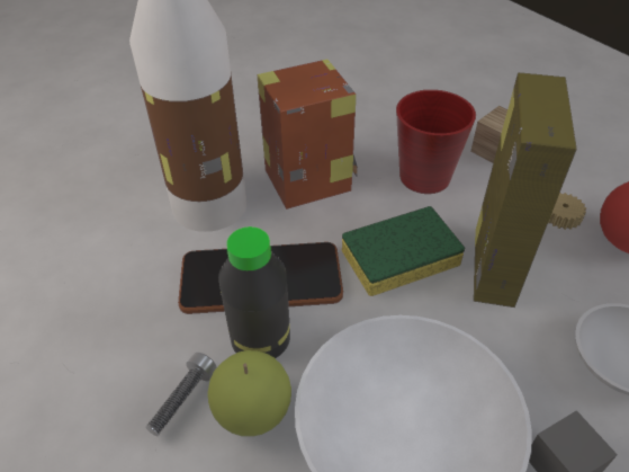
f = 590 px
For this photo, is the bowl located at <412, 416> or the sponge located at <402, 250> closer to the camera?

Of the two, the bowl located at <412, 416> and the sponge located at <402, 250>, the one nearest the camera is the bowl.

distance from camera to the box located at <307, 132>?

The distance from the camera to the box located at <307, 132> comes out to 542 mm.

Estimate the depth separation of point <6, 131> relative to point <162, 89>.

From the camera, point <6, 131> is more distant than point <162, 89> by 231 mm.

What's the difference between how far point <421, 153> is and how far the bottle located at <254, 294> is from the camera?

Measured from the camera, point <421, 153> sits behind the bottle located at <254, 294> by 152 mm.

